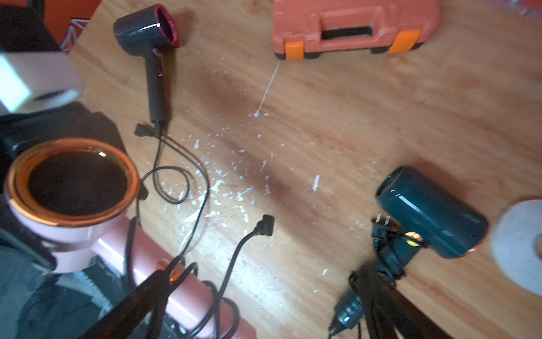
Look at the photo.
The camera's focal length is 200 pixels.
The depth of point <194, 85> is 44.0 centimeters.
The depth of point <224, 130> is 41.0 centimeters.
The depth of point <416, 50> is 36.8 centimeters.
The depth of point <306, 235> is 35.4 centimeters.
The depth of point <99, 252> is 16.4 centimeters.
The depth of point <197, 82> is 43.9 centimeters.
